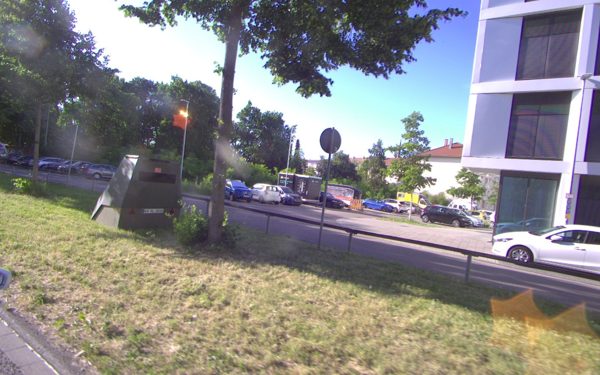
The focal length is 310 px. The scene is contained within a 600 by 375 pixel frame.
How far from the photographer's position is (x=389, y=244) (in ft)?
36.7

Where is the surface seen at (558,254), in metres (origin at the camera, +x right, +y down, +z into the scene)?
(7.89, 1.74, 9.45)

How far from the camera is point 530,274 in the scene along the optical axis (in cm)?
892

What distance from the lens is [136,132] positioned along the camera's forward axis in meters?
69.3

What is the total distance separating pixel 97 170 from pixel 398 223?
88.0 ft

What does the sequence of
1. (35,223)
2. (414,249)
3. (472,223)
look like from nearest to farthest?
(35,223) → (414,249) → (472,223)

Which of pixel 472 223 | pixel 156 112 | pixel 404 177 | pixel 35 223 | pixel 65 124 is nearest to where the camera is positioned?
pixel 35 223

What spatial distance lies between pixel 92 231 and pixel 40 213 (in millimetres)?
2497

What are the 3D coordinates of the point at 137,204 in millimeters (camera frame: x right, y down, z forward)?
(-3774, 187, 7076)

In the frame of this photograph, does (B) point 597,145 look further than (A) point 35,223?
Yes

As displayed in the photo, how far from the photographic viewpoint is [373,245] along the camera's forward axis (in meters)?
10.1

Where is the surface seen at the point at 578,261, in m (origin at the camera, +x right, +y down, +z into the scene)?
(8.26, 1.88, 9.18)

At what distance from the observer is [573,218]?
1289 centimetres

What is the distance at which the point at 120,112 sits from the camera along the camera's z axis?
5629 centimetres

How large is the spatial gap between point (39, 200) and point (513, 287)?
13411mm

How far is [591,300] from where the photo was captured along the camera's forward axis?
261 inches

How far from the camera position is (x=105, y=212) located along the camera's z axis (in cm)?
739

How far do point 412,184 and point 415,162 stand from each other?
9.20ft

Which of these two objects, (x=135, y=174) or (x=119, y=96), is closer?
(x=135, y=174)

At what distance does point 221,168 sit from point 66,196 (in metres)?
9.20

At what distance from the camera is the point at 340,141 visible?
7533 millimetres

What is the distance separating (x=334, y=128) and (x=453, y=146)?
2943 inches

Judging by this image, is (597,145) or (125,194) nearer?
(125,194)
